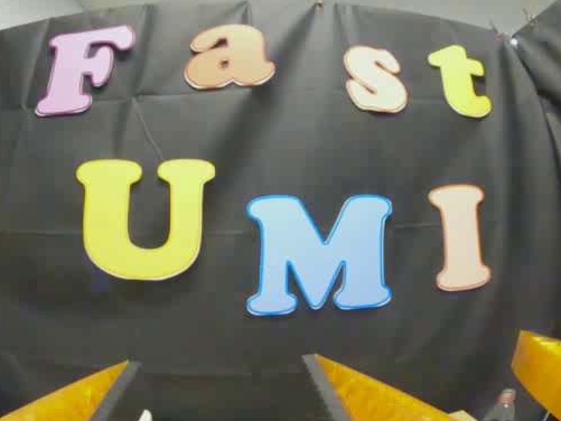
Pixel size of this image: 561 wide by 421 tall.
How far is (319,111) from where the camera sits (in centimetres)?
92.5

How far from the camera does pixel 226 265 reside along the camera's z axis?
0.834m

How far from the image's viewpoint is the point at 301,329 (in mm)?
824

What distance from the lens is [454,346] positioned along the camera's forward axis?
0.829 meters

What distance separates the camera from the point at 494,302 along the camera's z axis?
838mm

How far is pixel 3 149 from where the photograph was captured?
0.795 meters

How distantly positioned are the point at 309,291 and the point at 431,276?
0.329m

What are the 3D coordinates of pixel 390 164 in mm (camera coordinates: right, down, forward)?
(294, -137, 910)

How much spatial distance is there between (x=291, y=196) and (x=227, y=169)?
0.582 ft

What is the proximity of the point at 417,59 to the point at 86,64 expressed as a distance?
3.370 feet

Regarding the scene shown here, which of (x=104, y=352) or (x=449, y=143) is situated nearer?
(x=104, y=352)

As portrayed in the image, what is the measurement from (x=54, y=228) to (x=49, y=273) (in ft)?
0.445

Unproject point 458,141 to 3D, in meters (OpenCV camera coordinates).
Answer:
(0.521, -0.218, 0.922)

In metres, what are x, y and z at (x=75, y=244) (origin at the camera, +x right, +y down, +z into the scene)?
(-0.511, 0.100, 0.785)

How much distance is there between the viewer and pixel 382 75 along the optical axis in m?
0.963

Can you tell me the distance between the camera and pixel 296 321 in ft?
2.710

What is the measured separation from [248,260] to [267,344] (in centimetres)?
24.1

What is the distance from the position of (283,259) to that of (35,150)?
76.3 cm

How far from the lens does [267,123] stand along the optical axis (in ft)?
2.993
